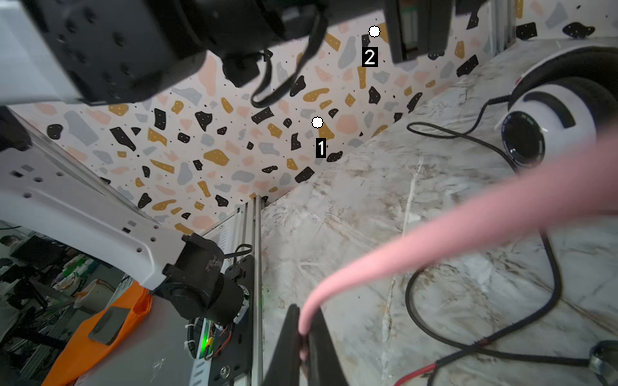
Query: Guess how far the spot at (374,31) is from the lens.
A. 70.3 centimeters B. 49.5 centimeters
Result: B
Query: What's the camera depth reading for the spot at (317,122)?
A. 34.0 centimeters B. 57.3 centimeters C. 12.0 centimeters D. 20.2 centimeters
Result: B
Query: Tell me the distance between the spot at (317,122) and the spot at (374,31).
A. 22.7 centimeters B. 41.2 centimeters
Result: A
